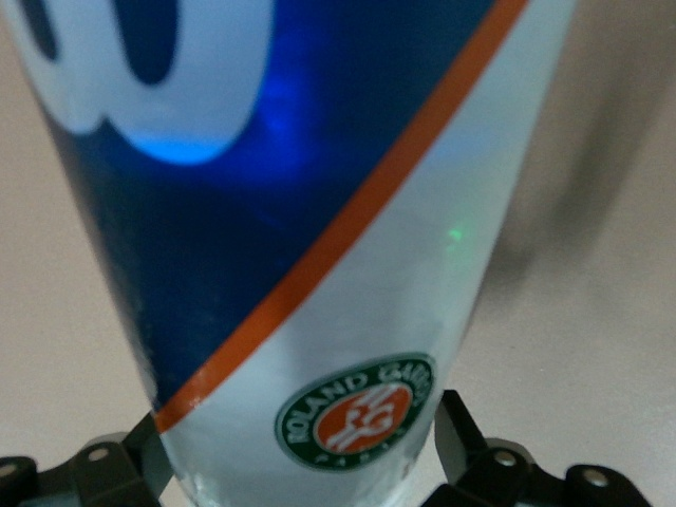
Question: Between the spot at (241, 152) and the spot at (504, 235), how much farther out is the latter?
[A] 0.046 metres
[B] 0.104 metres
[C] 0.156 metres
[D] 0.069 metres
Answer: A

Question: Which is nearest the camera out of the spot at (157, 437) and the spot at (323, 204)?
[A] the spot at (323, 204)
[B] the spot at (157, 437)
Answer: A

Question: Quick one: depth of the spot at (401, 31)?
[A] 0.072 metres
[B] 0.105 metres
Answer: A

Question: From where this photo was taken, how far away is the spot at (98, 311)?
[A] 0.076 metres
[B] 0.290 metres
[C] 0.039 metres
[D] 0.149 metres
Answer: D

